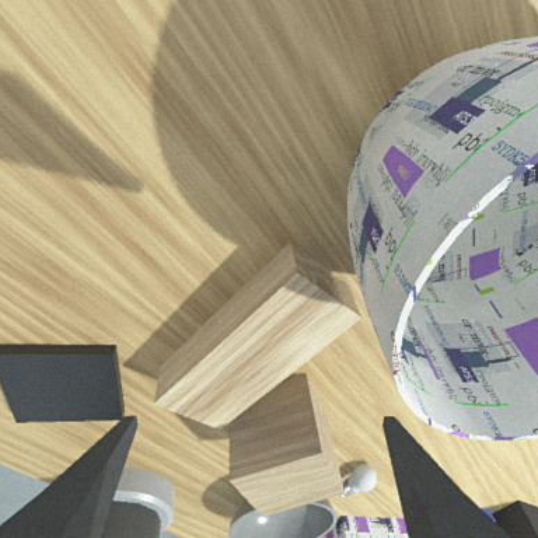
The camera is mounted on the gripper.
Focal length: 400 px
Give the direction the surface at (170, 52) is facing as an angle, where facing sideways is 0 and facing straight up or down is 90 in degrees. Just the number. 90
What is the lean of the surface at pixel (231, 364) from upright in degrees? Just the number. 90
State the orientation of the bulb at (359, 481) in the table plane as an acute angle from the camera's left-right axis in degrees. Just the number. 48
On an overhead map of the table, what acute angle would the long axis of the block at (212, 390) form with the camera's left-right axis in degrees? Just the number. 48
